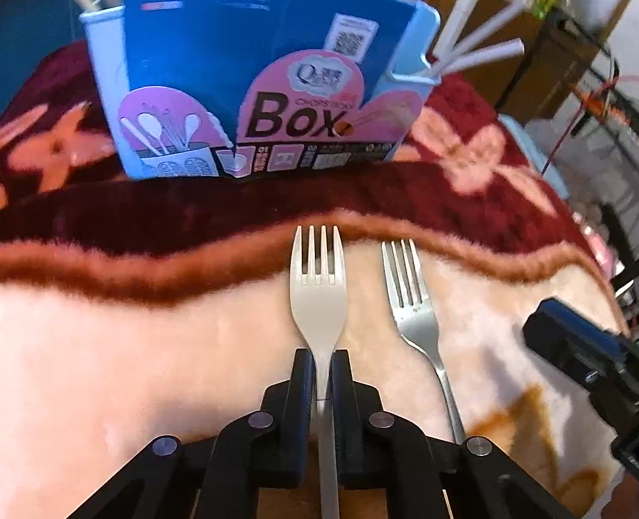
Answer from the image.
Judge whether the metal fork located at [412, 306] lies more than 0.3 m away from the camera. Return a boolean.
False
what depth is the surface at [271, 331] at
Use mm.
129 mm.
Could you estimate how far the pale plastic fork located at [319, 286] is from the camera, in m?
0.141 m.
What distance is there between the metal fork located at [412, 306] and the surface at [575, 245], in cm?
21.4 cm.
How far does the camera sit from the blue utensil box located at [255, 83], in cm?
11.7 cm.
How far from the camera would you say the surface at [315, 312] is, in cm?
13.4 cm.
